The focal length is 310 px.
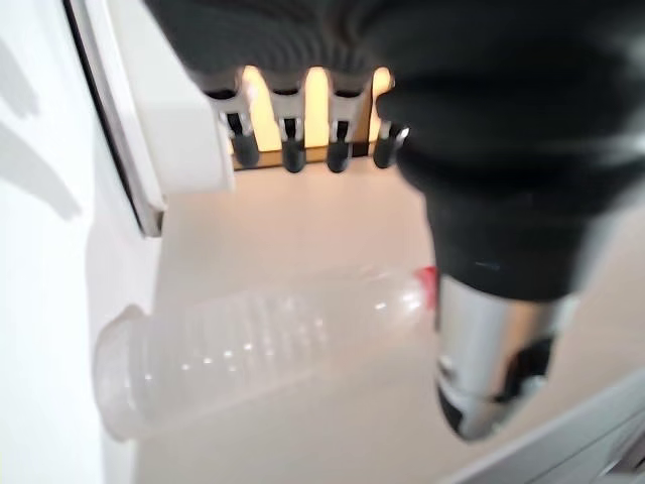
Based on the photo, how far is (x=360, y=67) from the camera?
0.089m

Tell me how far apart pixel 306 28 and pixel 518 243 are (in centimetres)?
6.4

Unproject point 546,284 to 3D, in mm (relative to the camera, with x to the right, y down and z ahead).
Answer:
(43, 5, 62)

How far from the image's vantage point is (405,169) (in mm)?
72

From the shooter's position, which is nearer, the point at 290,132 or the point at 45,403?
the point at 45,403

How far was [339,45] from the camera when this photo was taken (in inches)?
2.84

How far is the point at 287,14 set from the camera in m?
0.069

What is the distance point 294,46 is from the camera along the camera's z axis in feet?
0.265

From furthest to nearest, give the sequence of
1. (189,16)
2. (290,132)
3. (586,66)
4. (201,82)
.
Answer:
1. (290,132)
2. (201,82)
3. (189,16)
4. (586,66)

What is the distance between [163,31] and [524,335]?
121mm

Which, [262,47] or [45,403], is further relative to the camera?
[45,403]

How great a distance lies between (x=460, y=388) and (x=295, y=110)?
0.498 feet

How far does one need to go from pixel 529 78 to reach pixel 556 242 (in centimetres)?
2.8

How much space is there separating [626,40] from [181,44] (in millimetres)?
101

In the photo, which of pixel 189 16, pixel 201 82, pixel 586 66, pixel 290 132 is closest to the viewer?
pixel 586 66

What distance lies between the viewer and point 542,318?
0.227 ft

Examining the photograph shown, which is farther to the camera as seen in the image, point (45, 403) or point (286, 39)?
point (45, 403)

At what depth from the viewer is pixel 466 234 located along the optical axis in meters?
0.064

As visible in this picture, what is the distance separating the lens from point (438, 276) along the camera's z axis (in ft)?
0.259

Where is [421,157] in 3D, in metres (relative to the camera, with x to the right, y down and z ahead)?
(0.019, -0.021, 0.066)

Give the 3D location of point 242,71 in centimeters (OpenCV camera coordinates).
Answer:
(-3.2, -7.0, 11.7)

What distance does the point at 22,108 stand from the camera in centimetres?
15.4

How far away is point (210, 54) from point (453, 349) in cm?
10.7
